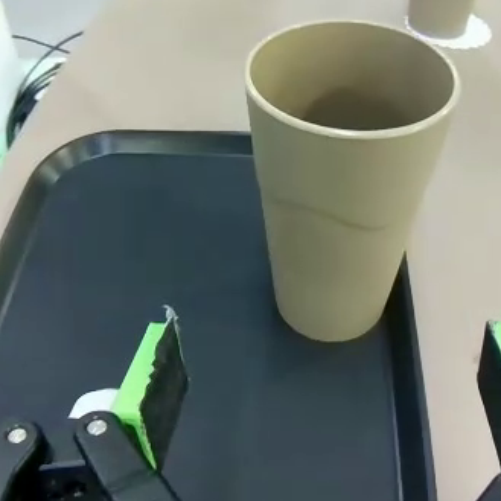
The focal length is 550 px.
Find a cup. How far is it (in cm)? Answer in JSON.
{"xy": [352, 101], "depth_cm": 26.7}
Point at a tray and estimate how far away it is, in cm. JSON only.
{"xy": [131, 223], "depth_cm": 35.8}
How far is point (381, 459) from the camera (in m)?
0.251
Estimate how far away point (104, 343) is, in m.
0.291
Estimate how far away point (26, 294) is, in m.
0.309
